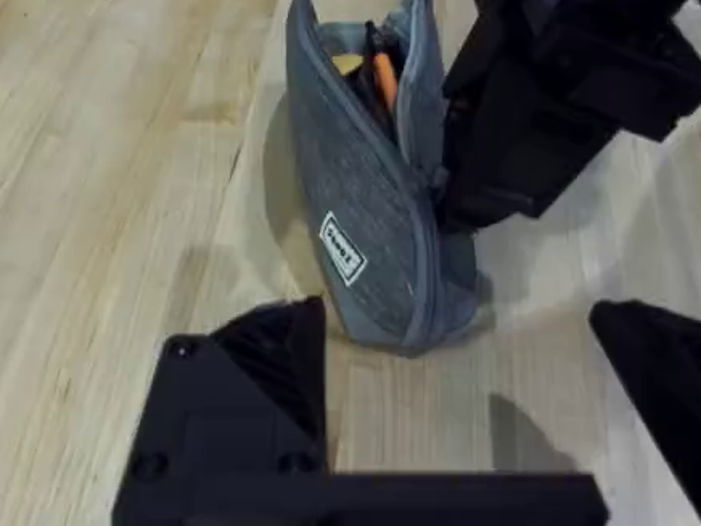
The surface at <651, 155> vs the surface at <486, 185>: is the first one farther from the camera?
Yes
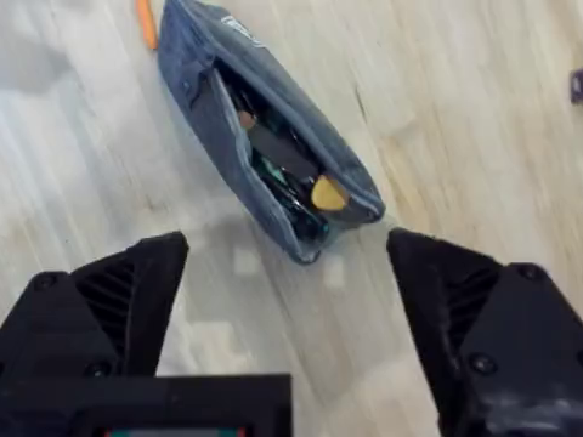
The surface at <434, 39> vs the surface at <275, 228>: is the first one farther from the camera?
Yes
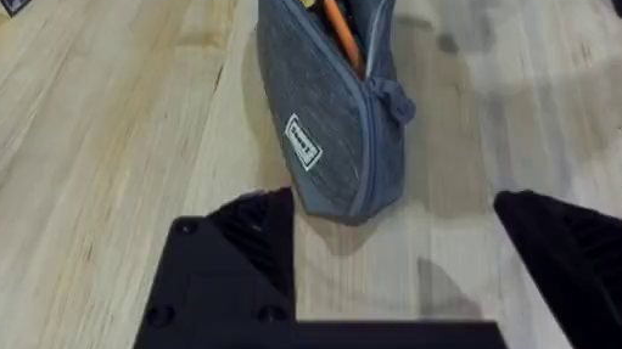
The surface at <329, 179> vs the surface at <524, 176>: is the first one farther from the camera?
No
